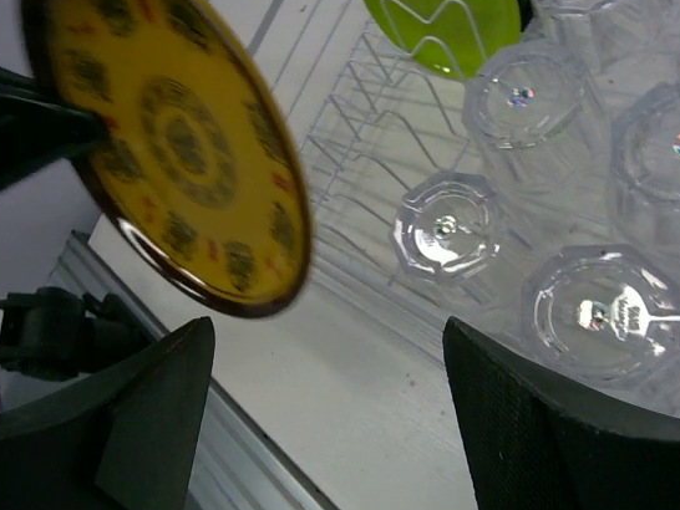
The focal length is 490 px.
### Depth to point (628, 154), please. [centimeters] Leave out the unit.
22.2

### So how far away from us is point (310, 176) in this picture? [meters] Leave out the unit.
0.489

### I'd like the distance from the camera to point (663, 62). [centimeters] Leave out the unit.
29.8

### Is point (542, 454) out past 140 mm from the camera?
No.

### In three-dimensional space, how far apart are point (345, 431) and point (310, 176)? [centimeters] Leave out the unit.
24.2

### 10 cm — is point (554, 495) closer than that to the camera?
Yes.

